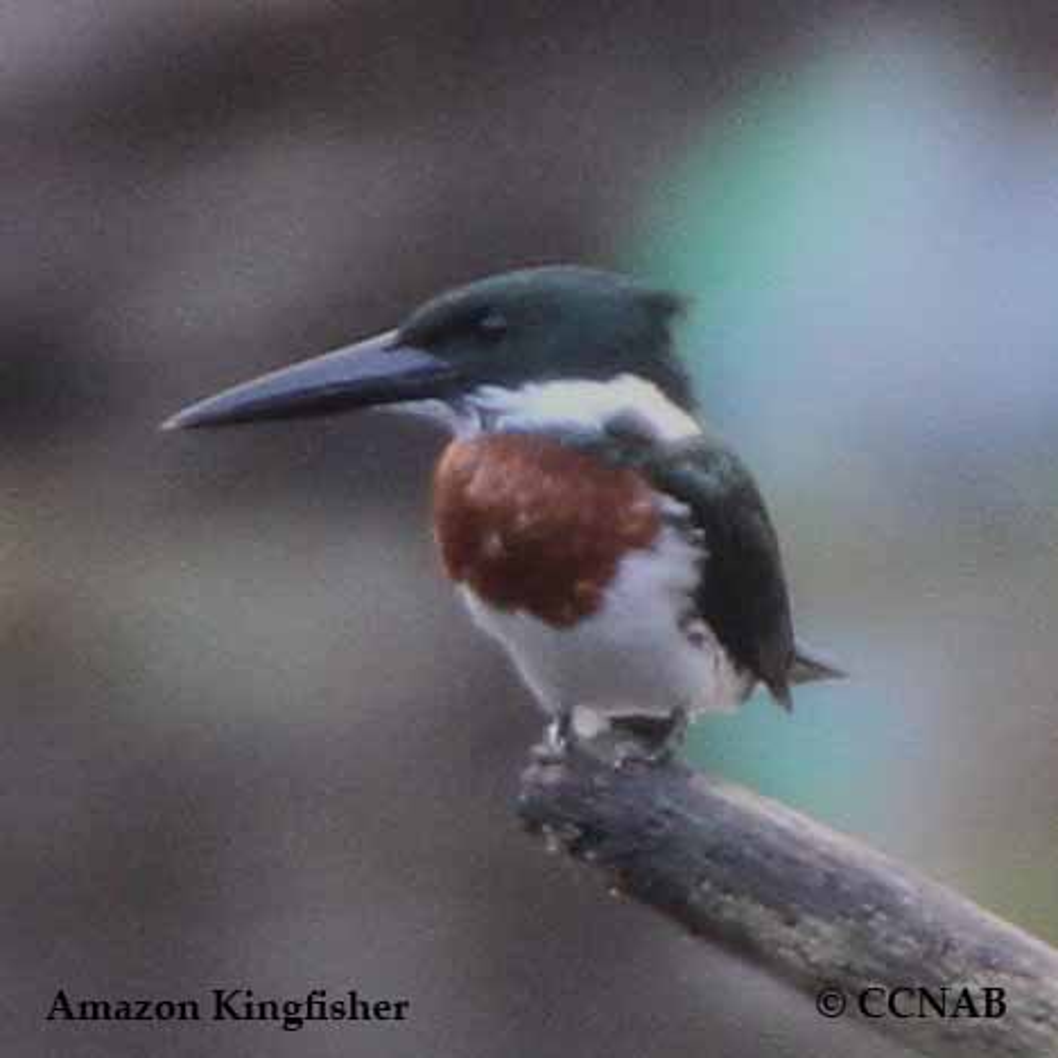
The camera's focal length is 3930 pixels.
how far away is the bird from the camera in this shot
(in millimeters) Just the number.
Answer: 922
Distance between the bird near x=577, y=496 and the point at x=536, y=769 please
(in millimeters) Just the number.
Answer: 76
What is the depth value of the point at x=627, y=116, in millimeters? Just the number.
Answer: 1035
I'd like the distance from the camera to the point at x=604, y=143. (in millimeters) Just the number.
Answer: 1034
